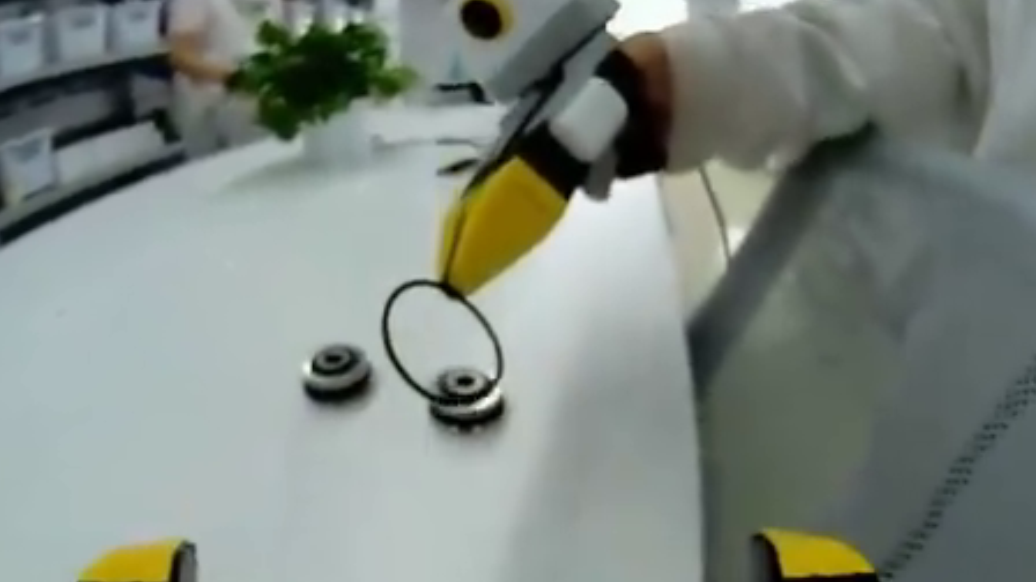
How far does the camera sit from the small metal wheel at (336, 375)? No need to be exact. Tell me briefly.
273 mm, roughly.

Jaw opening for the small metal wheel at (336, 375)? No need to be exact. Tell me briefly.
40 mm or so.

